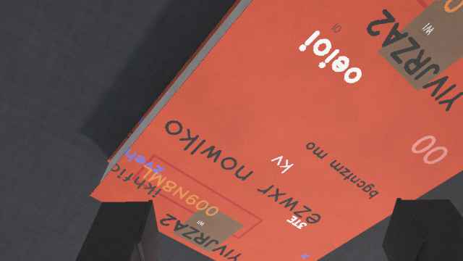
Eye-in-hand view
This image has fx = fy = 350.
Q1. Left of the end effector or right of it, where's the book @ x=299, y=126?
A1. right

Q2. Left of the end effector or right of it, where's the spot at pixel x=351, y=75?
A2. right

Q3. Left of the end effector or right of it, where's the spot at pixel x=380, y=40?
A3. right

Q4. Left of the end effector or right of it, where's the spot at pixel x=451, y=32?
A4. right

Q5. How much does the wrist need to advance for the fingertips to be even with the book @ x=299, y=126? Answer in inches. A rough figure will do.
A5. roughly 3 inches

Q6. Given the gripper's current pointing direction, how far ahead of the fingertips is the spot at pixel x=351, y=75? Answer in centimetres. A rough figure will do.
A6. roughly 7 centimetres

